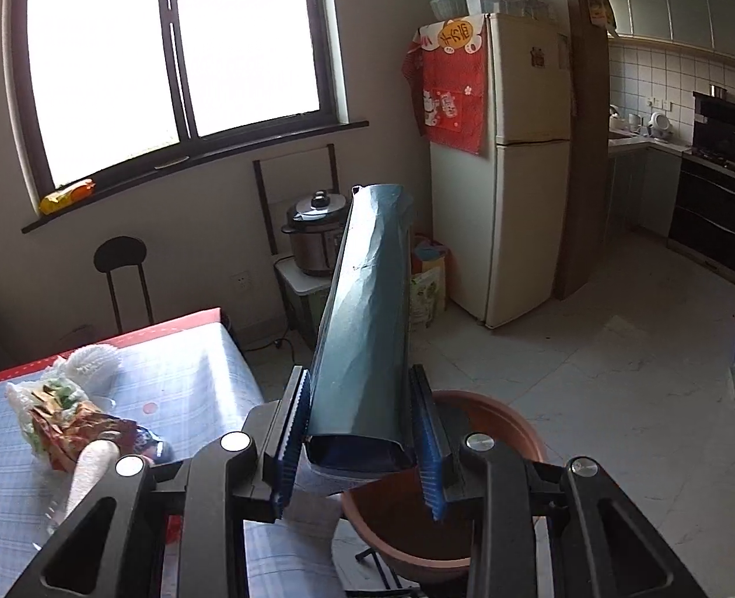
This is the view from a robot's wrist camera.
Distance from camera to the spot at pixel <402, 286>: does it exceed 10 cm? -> yes
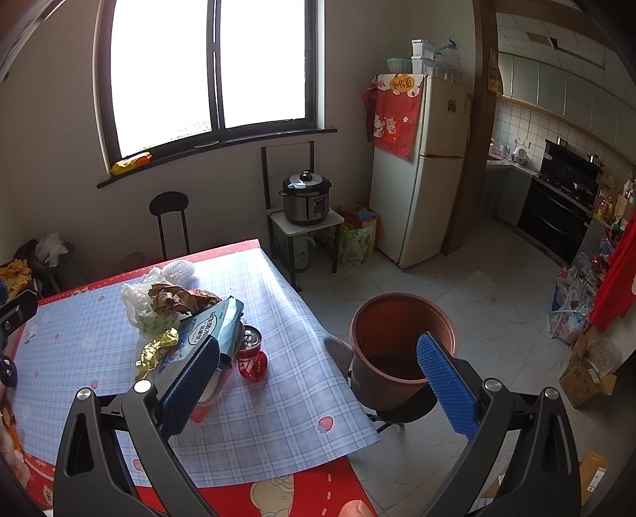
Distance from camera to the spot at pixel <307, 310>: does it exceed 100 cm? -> no
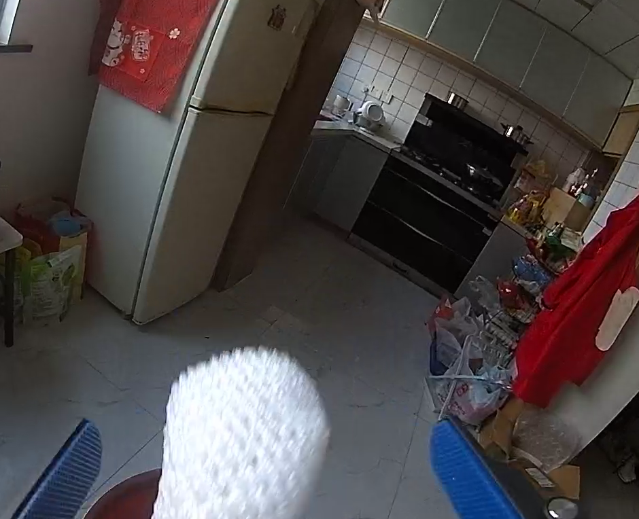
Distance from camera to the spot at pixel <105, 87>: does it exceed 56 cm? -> yes
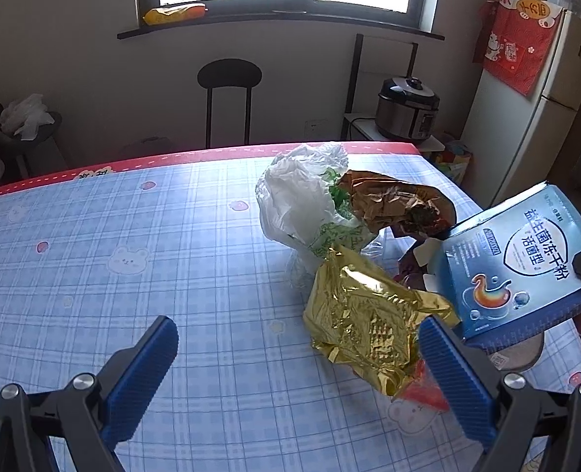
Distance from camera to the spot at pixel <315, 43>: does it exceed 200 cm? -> no
